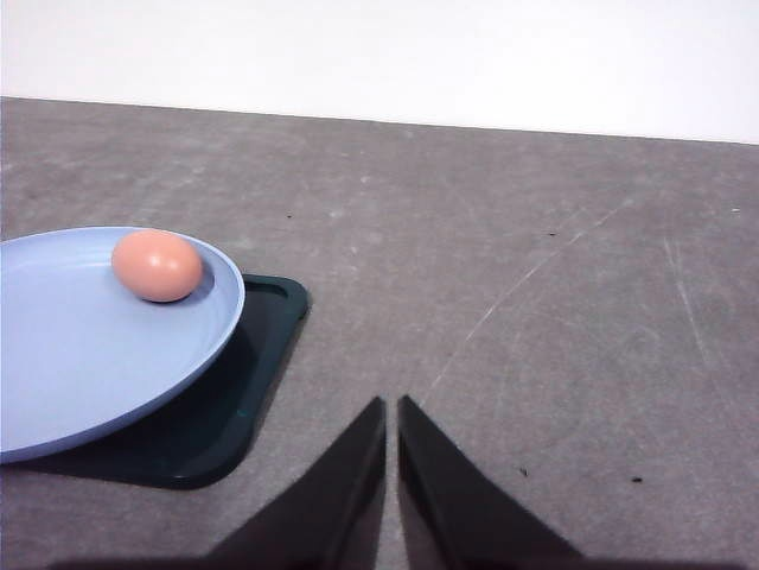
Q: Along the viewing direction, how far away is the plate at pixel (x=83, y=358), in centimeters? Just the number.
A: 29.7
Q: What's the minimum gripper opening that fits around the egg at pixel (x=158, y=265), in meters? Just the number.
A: 0.054
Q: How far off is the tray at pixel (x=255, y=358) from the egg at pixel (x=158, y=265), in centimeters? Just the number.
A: 8.1
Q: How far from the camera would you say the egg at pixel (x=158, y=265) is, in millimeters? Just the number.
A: 318
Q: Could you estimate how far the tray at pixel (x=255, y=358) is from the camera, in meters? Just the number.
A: 0.306
